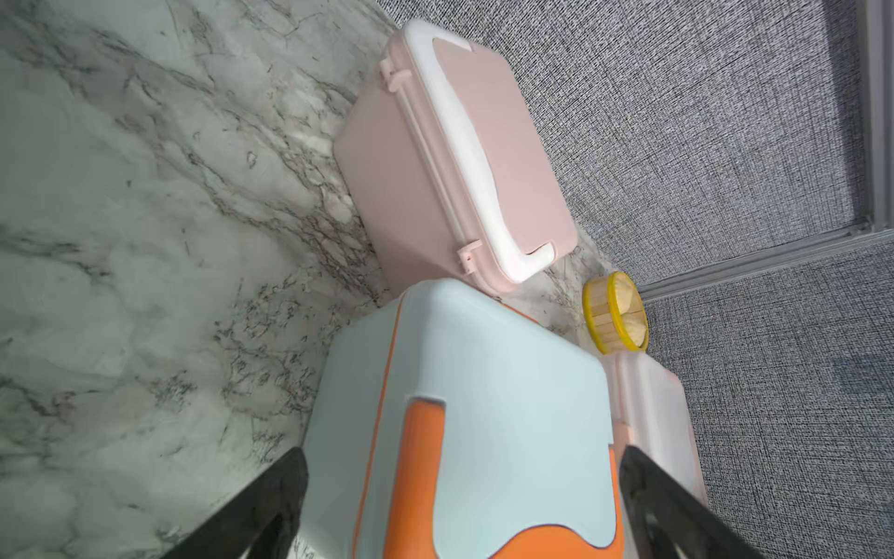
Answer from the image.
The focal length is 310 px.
Ignoring sideways offset, the kit at pixel column 483, row 387 is ahead of the fingertips along the gripper's pointing direction by 70 mm.
